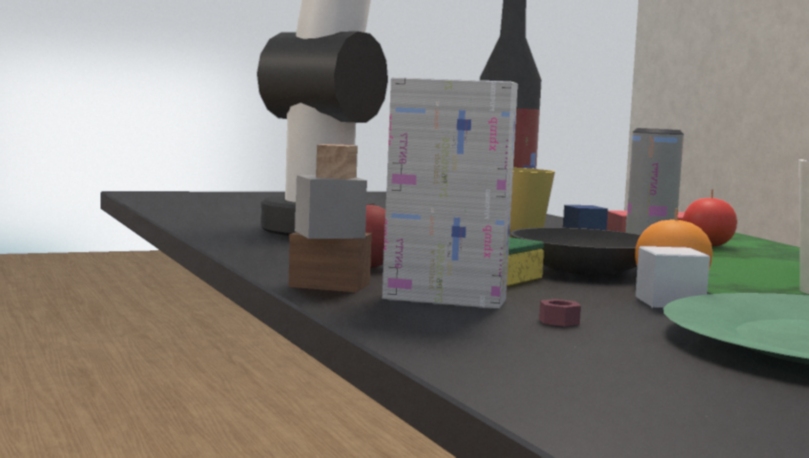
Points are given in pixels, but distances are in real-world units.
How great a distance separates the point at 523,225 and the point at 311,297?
0.419 metres

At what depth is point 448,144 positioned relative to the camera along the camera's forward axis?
0.728 meters

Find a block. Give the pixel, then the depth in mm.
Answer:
(329, 262), 779 mm

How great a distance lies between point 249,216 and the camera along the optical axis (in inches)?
49.91

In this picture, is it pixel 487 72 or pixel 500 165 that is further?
pixel 487 72

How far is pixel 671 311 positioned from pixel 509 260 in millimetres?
177

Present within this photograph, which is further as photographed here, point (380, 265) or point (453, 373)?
point (380, 265)

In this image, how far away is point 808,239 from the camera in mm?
850

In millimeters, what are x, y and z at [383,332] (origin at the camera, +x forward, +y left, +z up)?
(642, 14, -67)

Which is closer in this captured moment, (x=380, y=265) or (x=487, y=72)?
(x=380, y=265)

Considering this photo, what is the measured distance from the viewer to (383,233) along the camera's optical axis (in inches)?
34.28

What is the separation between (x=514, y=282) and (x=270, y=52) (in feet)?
1.446

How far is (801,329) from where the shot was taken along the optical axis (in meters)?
0.685

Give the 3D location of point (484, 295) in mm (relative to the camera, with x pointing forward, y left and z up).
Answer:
(734, -59, -49)

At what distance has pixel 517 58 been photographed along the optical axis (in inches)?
46.58

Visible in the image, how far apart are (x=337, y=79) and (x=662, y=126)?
511.1 centimetres

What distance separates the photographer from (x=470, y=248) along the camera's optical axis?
73.3cm

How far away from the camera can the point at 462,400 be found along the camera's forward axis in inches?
19.65
